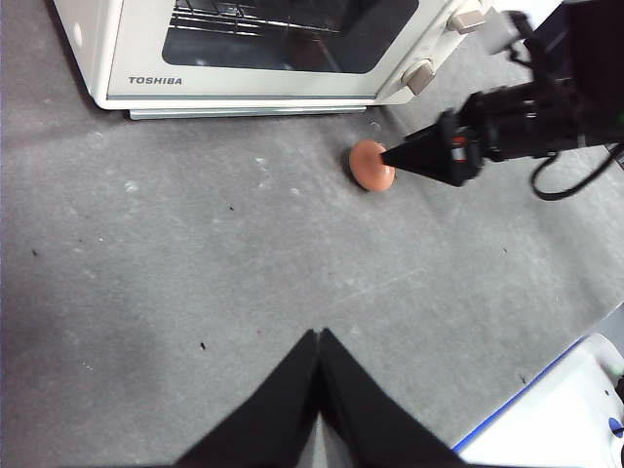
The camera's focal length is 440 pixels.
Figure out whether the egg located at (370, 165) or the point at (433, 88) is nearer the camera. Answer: The egg located at (370, 165).
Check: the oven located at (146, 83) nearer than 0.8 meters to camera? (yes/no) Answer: Yes.
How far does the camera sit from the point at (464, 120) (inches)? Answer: 16.6 inches.
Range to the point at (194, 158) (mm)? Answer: 391 millimeters.
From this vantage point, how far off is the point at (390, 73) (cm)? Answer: 48.3 centimeters.
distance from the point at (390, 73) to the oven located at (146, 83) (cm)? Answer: 26.1 centimeters.
